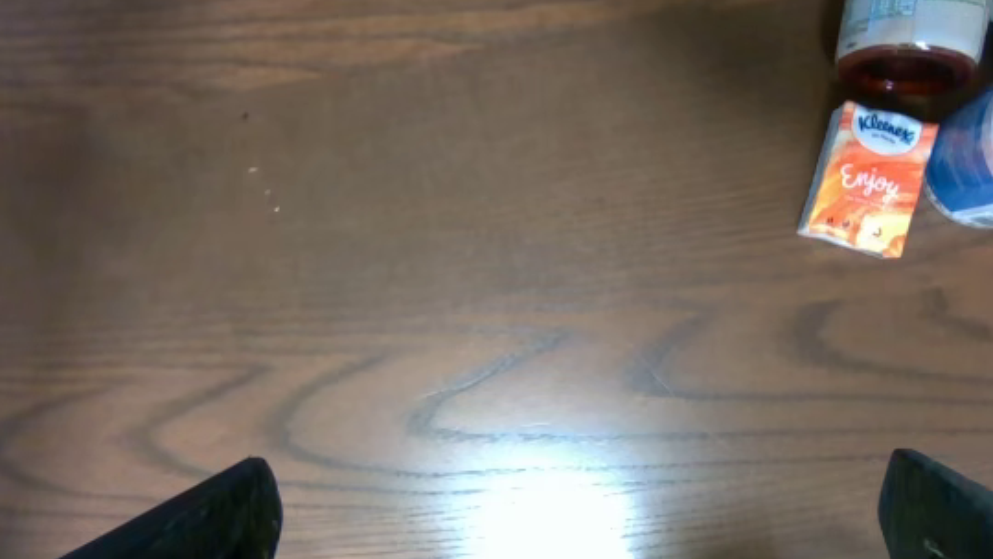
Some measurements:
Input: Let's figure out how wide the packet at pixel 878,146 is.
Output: Approximately 53 mm
